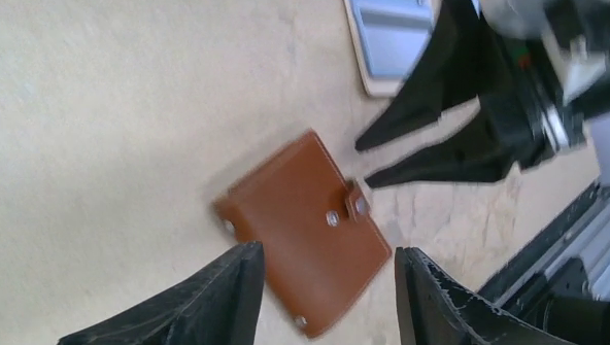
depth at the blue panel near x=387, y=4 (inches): 13.7
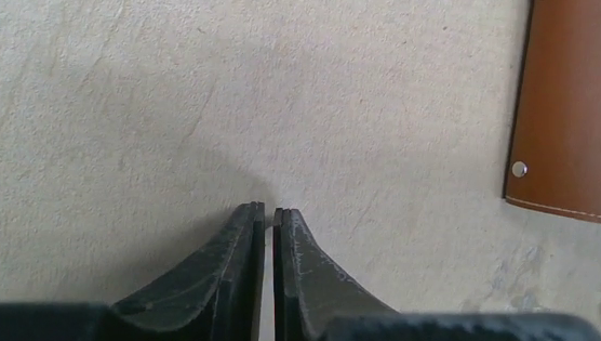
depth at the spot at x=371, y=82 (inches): 6.5
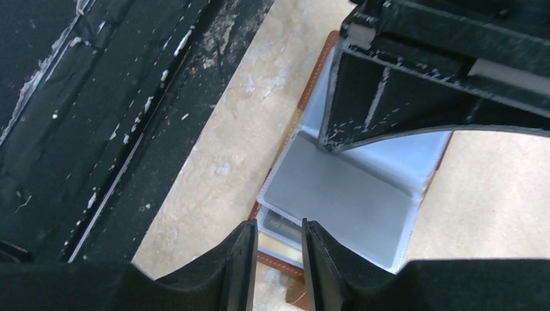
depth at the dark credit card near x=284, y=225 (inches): 7.7
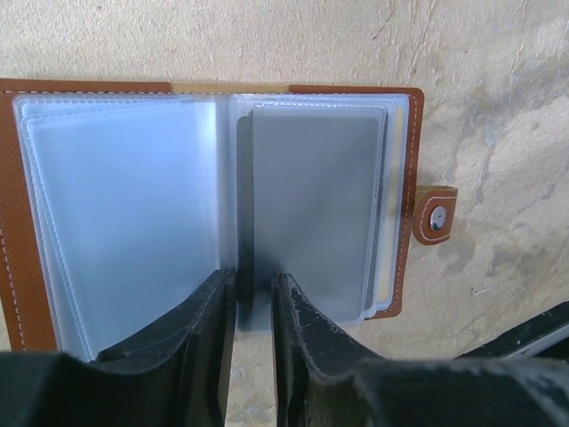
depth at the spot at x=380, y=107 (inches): 6.0
